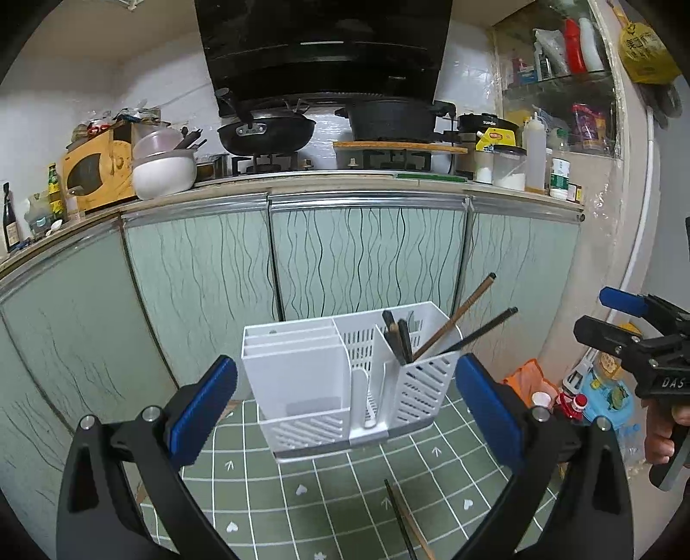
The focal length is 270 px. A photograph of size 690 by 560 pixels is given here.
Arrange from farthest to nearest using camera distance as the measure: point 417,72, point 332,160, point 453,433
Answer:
point 332,160 > point 417,72 > point 453,433

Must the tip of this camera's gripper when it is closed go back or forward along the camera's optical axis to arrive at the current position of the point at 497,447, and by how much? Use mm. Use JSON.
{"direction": "back", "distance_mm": 67}

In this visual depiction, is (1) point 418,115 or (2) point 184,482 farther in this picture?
(1) point 418,115

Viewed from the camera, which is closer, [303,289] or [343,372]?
[343,372]

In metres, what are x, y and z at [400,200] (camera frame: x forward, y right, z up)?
(0.548, 0.122, 0.184)

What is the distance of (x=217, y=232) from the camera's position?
56.3 centimetres

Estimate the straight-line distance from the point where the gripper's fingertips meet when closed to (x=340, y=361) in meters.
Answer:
0.142

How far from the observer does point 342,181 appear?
0.533 m

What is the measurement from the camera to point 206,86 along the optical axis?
835 millimetres

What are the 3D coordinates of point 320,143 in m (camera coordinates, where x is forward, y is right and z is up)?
(0.999, -0.101, 0.597)

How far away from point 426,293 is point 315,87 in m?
0.889

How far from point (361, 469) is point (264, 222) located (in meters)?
0.511

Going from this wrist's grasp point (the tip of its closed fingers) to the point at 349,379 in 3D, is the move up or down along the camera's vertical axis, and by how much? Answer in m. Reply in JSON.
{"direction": "down", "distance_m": 0.063}

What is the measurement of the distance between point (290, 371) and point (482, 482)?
30.6 cm

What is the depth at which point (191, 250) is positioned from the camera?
1.893 ft

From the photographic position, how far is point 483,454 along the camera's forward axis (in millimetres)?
295

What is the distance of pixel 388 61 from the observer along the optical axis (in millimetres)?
720

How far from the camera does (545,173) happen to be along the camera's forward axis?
1.977ft

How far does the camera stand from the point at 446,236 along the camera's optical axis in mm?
585

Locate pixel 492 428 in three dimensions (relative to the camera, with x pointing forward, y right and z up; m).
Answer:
(0.069, 0.049, -0.048)

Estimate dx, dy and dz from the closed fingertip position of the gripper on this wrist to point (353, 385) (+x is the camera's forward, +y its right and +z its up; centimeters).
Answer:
(13.7, 1.0, -7.1)

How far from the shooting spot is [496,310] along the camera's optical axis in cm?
66.4

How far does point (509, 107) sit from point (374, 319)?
121.5 cm

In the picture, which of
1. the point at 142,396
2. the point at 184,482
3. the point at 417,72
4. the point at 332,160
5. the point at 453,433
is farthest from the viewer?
the point at 332,160

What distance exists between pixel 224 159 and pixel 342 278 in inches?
28.47

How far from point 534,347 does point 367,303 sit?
2.139ft
